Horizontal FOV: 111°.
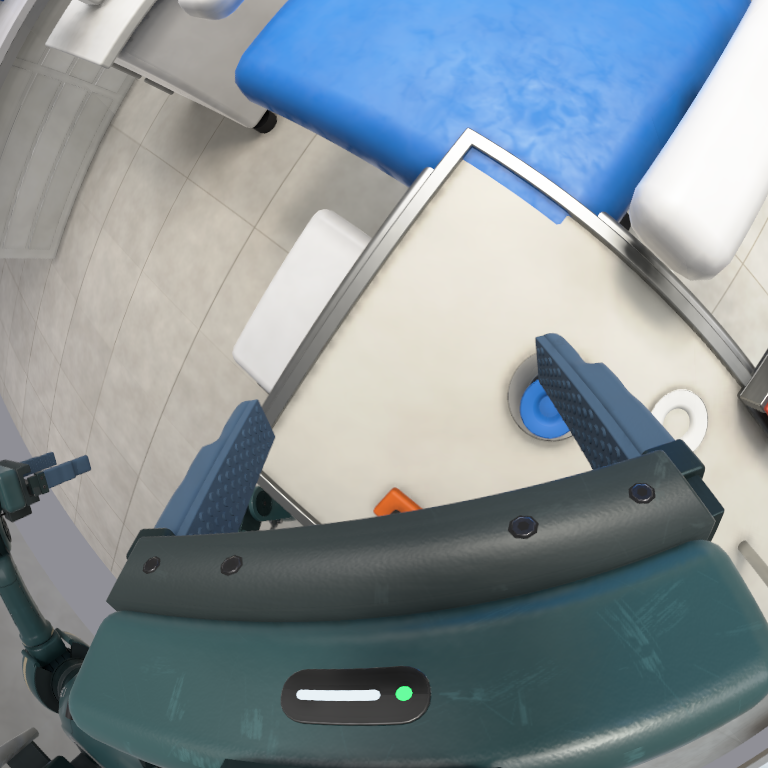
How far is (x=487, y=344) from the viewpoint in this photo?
452 mm

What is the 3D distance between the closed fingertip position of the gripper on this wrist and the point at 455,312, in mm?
326

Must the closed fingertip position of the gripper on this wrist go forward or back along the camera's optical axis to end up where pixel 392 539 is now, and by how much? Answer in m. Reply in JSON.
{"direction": "back", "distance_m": 0.092}

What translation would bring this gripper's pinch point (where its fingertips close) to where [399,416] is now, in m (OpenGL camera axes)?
(0.015, -0.039, -0.347)

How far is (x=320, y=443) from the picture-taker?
21.27 inches

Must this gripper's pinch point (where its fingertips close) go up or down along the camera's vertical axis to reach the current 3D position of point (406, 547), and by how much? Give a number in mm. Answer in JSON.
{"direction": "down", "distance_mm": 23}

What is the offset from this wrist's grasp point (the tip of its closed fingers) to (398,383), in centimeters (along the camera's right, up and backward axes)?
(1.3, 0.3, -34.0)

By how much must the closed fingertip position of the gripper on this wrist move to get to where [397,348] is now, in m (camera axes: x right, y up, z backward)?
(0.012, 0.046, -0.332)

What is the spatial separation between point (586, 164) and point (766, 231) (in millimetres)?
1228

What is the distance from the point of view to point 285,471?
0.567 m

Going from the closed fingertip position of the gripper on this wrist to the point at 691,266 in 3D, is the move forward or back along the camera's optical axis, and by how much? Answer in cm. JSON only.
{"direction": "forward", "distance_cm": 12.3}

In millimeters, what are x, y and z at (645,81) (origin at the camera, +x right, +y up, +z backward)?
(336, 389, -322)

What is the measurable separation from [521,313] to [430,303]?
0.356ft

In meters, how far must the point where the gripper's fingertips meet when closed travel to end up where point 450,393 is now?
0.331

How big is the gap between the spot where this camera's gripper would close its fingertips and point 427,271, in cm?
33.7

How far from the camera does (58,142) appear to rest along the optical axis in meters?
1.362

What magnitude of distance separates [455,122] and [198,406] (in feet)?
5.198

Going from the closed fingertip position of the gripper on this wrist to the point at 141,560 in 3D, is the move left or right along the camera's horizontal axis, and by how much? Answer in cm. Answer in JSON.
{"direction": "left", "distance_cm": 5.6}

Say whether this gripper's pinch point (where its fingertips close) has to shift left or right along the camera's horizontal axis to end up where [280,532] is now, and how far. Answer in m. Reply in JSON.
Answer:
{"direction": "left", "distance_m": 0.024}

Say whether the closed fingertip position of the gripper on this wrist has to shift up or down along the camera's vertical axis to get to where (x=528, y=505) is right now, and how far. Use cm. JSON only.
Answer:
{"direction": "down", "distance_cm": 1.7}
